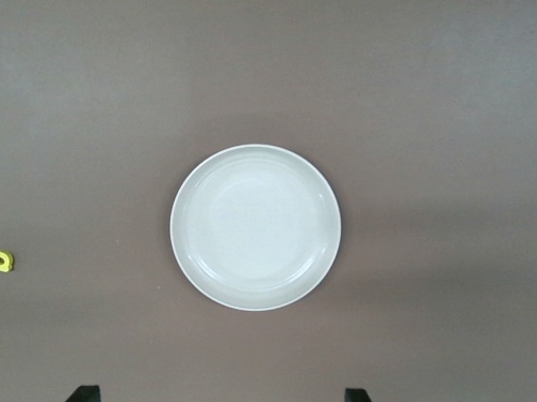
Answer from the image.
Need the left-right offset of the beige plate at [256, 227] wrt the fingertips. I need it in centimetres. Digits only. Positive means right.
+1.8
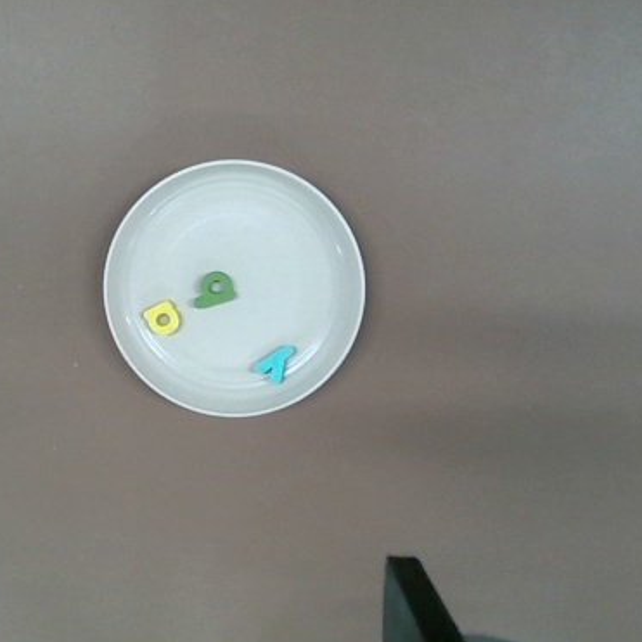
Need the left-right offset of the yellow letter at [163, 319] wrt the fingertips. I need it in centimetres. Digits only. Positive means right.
-4.5
